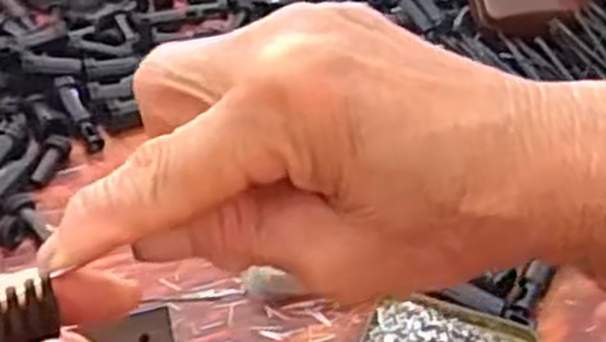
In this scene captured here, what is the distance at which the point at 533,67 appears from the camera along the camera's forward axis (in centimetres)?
68.3

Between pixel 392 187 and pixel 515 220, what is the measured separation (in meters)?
0.030

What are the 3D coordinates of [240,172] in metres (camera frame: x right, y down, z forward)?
(-0.014, 0.000, 0.208)

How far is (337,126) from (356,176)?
0.013 m

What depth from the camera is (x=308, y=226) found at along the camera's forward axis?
0.720 feet

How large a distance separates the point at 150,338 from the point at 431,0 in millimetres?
394

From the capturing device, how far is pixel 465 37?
710 millimetres

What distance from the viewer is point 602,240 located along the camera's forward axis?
0.695ft

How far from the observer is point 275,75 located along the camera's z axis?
19.7 cm

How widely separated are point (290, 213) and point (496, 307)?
0.316m

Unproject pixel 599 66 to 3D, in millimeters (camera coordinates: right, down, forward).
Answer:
(230, -81, 671)

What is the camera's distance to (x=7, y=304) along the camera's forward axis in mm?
227

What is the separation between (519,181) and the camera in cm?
20.6

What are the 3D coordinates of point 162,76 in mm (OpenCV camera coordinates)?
(-37, -25, 237)

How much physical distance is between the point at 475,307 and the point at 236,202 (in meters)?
0.317

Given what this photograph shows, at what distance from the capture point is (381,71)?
208 millimetres

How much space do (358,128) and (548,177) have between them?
1.84 inches

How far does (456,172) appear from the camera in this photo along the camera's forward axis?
0.664 feet
